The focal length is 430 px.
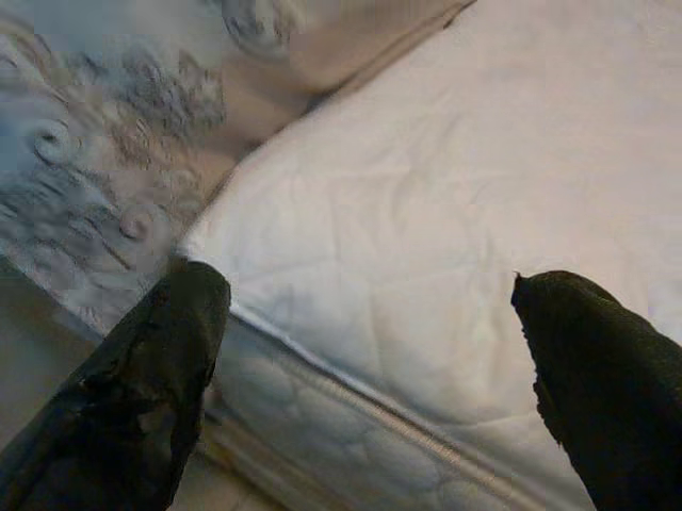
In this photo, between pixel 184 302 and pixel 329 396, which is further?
pixel 329 396

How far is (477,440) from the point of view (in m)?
0.313

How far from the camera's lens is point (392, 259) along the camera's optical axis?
1.148 ft

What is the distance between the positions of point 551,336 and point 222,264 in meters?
0.313

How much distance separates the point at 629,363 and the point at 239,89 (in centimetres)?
43.0

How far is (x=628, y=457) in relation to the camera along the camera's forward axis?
0.066 m

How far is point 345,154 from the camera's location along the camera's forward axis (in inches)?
17.50

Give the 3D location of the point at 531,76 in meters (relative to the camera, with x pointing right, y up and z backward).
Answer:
(0.259, 0.234, -0.571)

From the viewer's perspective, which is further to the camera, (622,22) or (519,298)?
(622,22)

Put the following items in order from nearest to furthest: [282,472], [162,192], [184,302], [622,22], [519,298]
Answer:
[184,302] → [519,298] → [162,192] → [282,472] → [622,22]

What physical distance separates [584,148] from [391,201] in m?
0.230

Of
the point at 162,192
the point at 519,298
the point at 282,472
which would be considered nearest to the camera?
the point at 519,298

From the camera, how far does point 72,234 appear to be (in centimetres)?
30.5

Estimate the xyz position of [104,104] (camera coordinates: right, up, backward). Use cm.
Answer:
(-16.9, 10.7, -31.4)

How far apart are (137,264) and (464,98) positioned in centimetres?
41.4

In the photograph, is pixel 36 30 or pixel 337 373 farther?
pixel 337 373

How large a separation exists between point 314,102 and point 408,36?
22.8cm

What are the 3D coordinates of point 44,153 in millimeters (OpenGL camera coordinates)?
(-188, 63, -278)

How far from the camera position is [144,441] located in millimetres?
62

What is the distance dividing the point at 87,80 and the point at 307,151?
0.206m

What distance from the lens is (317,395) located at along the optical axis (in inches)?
15.40

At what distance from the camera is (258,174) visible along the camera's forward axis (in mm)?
432

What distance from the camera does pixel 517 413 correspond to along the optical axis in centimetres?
29.3
